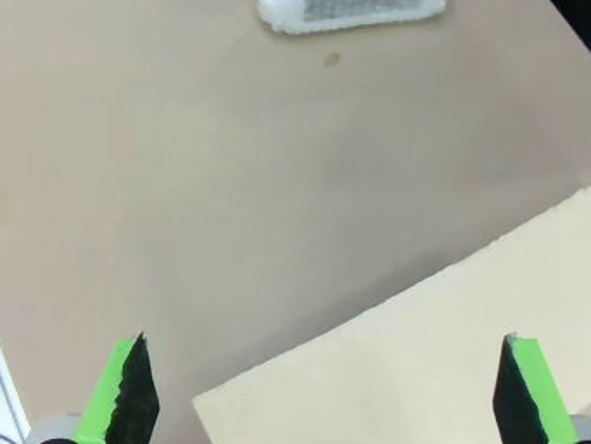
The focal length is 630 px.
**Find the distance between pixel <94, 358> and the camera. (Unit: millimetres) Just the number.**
456

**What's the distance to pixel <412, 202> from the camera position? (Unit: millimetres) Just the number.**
502

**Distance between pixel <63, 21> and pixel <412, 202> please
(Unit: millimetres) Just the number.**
369

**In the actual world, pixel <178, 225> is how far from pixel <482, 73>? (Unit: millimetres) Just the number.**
304

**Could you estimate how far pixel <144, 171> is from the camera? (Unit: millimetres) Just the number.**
506

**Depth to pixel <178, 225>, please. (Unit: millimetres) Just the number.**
492

